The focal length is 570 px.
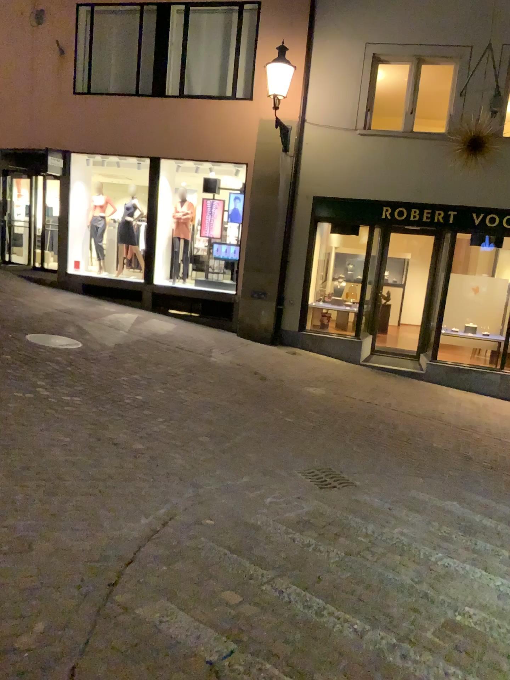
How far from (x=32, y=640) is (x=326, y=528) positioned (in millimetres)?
2042

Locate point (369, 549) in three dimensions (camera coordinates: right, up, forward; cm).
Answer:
(69, -131, 341)

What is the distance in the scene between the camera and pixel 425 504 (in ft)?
14.9

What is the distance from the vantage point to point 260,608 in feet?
8.16

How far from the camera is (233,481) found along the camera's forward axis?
4273 mm

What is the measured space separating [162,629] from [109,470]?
1819 millimetres

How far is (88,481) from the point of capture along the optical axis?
364 centimetres

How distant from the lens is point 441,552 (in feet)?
11.8

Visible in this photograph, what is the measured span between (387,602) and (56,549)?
1.63 metres

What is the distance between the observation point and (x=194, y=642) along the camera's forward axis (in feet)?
6.99

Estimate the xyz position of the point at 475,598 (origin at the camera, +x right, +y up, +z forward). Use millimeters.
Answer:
(1176, -1408, 3006)

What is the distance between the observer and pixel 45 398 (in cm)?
497

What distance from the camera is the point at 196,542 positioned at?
3094 mm

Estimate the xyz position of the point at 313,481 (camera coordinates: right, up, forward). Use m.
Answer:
(0.49, -1.21, 4.63)

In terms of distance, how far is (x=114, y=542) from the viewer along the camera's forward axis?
292 cm
